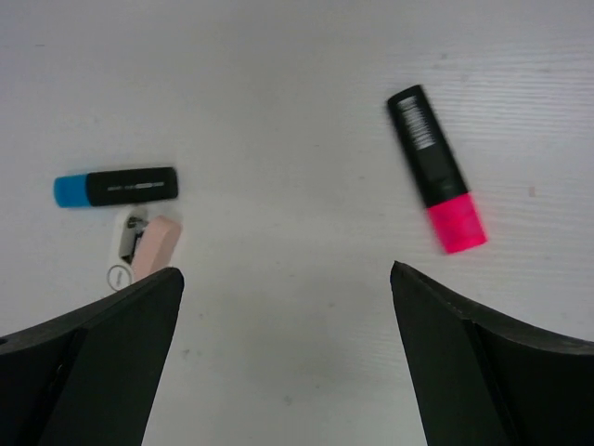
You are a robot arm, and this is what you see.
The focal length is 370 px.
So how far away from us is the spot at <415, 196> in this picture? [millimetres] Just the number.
239
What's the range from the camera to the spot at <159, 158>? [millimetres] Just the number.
282
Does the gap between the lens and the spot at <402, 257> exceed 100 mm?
Yes
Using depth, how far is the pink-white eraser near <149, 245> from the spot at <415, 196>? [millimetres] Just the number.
189
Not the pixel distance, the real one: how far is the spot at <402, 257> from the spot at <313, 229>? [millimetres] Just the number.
63
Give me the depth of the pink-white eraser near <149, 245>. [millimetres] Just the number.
265
